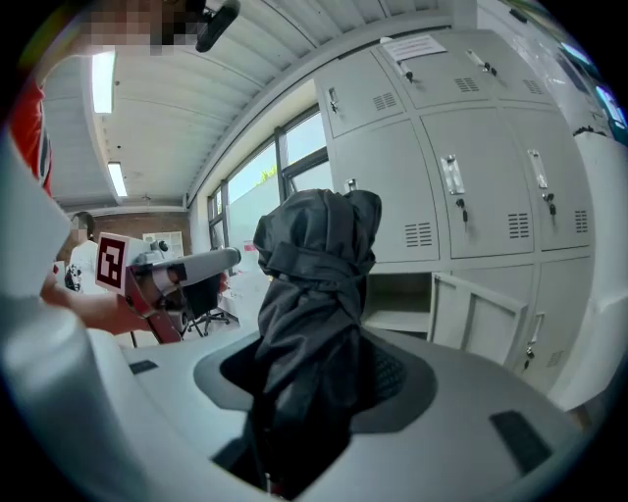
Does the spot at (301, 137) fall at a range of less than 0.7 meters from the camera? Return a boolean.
false
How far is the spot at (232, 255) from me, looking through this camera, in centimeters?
17.6
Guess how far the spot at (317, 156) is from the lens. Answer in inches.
50.7
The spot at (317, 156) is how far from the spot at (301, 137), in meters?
0.465
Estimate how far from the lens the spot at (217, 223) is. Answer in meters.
2.875
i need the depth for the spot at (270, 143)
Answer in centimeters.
171.2
